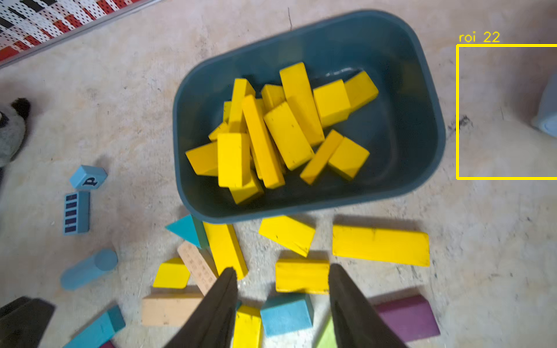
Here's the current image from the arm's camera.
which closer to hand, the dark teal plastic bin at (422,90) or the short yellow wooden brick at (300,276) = short yellow wooden brick
